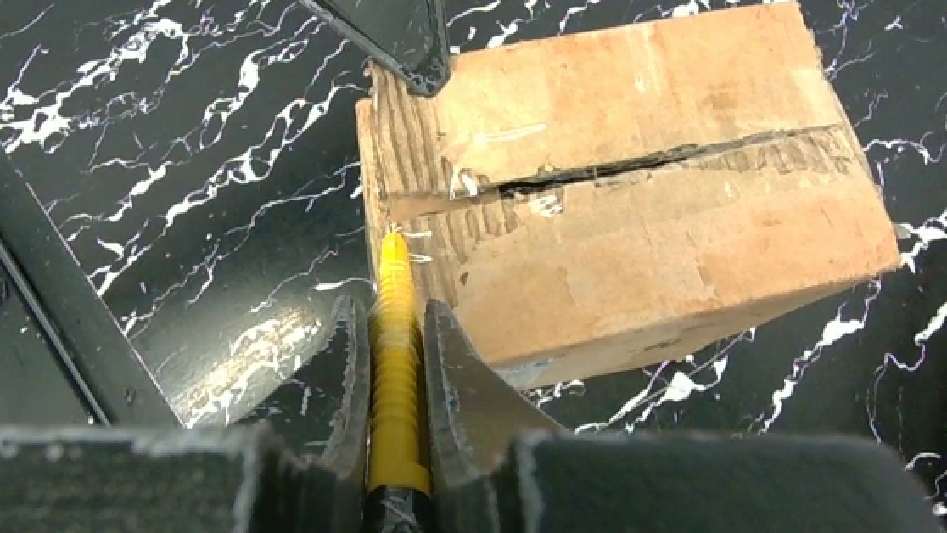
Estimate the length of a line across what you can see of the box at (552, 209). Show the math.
Actual size ≈ 16.8 cm
Endpoints: (368, 238), (865, 161)
Size in the image = √((865 - 368)² + (238 - 161)²) = 503 px
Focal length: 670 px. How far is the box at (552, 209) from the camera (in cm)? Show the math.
Distance = focal length · actual size / size in the image = 670 · 16.8 / 503 = 22.4 cm
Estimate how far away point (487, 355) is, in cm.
20.6
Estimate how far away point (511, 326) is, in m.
0.208
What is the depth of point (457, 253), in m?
0.216
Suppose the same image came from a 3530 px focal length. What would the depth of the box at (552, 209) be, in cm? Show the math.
Distance = focal length · actual size / size in the image = 3530 · 16.8 / 503 = 117.9 cm
